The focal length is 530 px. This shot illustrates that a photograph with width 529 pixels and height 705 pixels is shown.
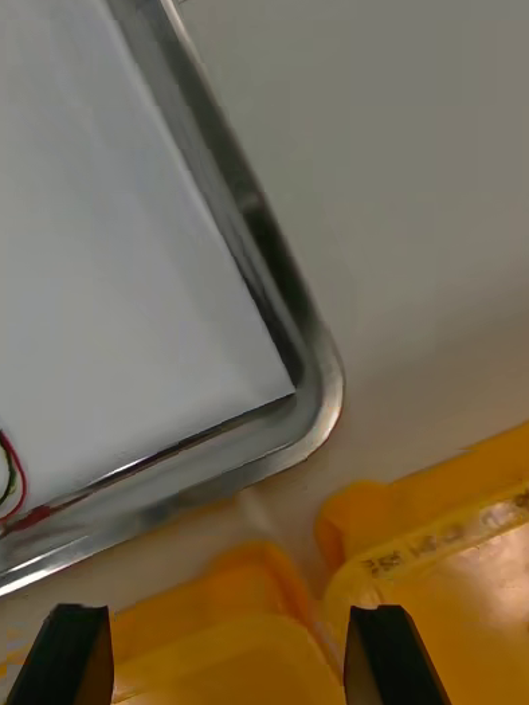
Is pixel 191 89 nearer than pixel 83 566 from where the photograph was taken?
Yes

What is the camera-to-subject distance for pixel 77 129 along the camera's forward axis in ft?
0.733

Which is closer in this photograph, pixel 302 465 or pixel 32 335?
pixel 32 335

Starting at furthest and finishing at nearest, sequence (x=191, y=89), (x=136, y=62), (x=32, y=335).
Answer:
(x=32, y=335)
(x=136, y=62)
(x=191, y=89)

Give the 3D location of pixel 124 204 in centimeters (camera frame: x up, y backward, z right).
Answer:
(6.5, -23.1, -6.2)

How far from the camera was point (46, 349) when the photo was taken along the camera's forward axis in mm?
244

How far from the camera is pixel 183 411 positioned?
0.252m

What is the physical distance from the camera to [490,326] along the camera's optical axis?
0.254 meters

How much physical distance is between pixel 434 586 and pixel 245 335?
0.554ft

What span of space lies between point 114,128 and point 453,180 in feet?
0.487

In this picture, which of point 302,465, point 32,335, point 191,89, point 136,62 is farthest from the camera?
point 302,465

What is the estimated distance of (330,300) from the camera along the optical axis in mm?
248

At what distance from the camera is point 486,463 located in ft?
0.808

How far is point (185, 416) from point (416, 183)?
0.149 meters

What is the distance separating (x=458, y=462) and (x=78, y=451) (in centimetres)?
18.5

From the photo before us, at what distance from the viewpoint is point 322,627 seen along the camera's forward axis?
0.841ft

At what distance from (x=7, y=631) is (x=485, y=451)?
0.891 feet

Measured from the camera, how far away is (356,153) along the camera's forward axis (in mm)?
234

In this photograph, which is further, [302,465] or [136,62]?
[302,465]

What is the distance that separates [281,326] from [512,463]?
118mm

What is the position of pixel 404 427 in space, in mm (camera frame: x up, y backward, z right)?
(-37, -263, 68)

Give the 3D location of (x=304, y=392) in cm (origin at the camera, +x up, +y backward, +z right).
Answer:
(-1.8, -24.0, 1.8)

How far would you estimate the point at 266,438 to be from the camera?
0.787 feet
